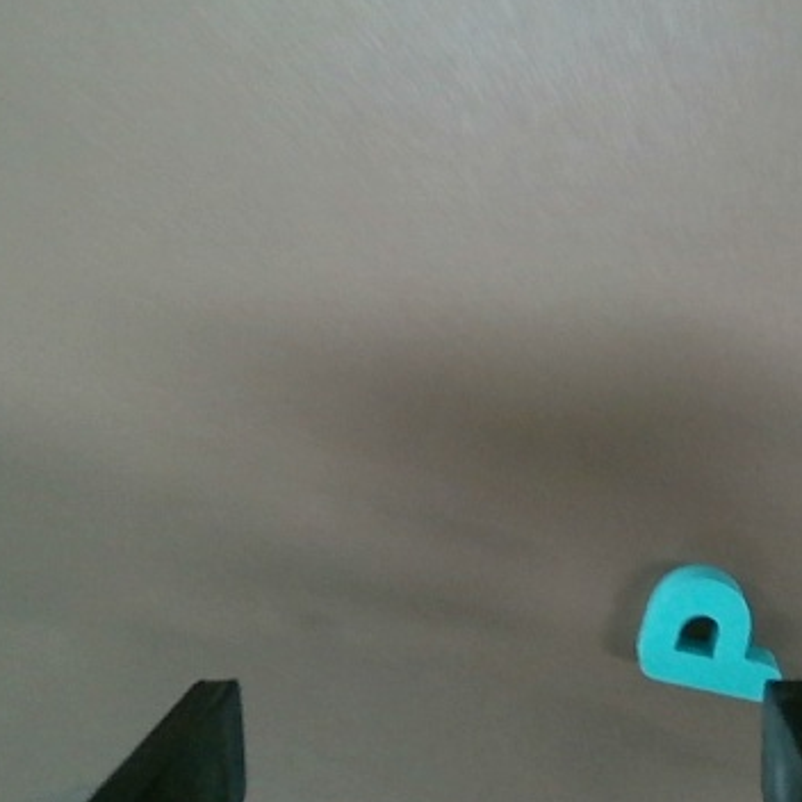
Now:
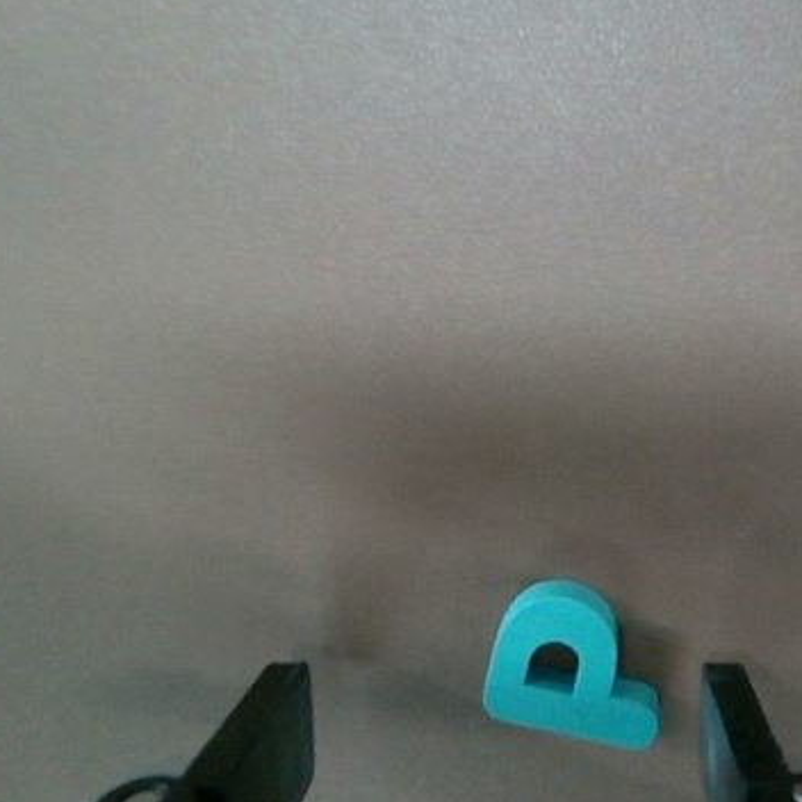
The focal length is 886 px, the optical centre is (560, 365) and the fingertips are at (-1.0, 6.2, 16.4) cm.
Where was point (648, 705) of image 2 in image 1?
[773, 667]
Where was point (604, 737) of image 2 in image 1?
[741, 692]
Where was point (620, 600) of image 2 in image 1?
[750, 582]
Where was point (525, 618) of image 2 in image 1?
[672, 596]
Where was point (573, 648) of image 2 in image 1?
[715, 620]
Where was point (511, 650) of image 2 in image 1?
[662, 622]
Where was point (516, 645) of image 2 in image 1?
[666, 618]
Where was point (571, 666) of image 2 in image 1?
[711, 635]
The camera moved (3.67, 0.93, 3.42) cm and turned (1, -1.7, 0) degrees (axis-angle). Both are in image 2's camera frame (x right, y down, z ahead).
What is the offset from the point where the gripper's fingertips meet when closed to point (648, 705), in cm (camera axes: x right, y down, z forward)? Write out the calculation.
Same point in image 1: (773, 667)
Lens distortion: small
Corrected for the turn = (773, 667) rotated by (-1, 1.7, 0) degrees = (802, 687)
Parallax in x = 802 - 648 = 154 px
Pixels from centre = 802 - 560 = 242 px
Depth = (focal length * move right - pixels from centre * move ahead) / parallax = (886 * 3.67 - 242 * 3.42) / 154 = (3251.62 - 827.64) / 154 = 2423.98 / 154 = 15.7 cm
Right of the camera = (x - centre x) * depth / focal length = (648 - 560) * 15.7 / 886 = 1.6 cm
Down from the camera = (y - centre y) * depth / focal length = (705 - 365) * 15.7 / 886 = 6.0 cm
Offset = (right, down, depth) - fingertips = (1.6, 6.0, 15.7) - (-1.0, 6.2, 16.4) = (2.6, -0.2, -0.7) cm
Would closing now pinch that exact spot? maybe
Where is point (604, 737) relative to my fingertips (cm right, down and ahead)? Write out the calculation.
Same point in image 1: (741, 692)
Lens distortion: small
Corrected for the turn = (741, 692) rotated by (-1, 1.7, 0) degrees = (770, 712)
Parallax in x = 770 - 604 = 166 px
Pixels from centre = 770 - 560 = 210 px
Depth = (focal length * move right - pixels from centre * move ahead) / parallax = (886 * 3.67 - 210 * 3.42) / 166 = (3251.62 - 718.2) / 166 = 2533.42 / 166 = 15.3 cm
Right of the camera = (x - centre x) * depth / focal length = (604 - 560) * 15.3 / 886 = 0.8 cm
Down from the camera = (y - centre y) * depth / focal length = (737 - 365) * 15.3 / 886 = 6.4 cm
Offset = (right, down, depth) - fingertips = (0.8, 6.4, 15.3) - (-1.0, 6.2, 16.4) = (1.8, 0.2, -1.1) cm
Would closing now pinch that exact spot? yes
